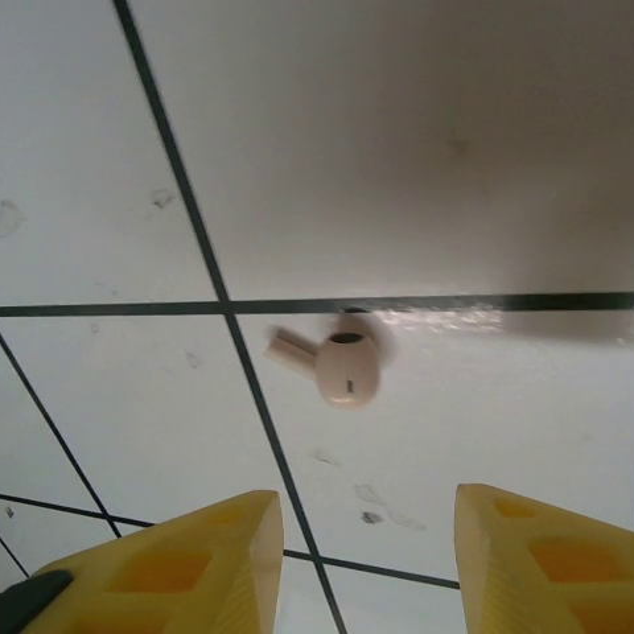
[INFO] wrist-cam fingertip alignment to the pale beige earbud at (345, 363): 0.4 cm to the left, 1.0 cm up
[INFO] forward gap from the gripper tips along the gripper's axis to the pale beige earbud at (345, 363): 3.5 cm
